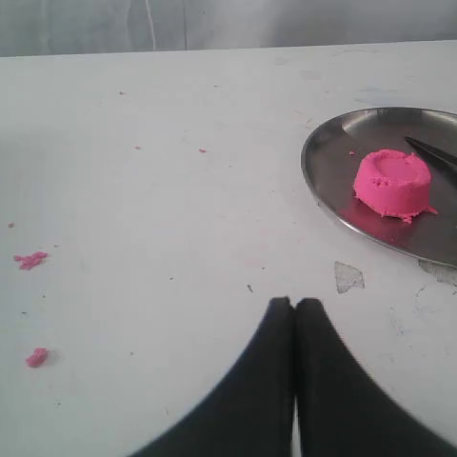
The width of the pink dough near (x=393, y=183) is 6.4 centimeters.
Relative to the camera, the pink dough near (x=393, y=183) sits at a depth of 37.8 centimeters.
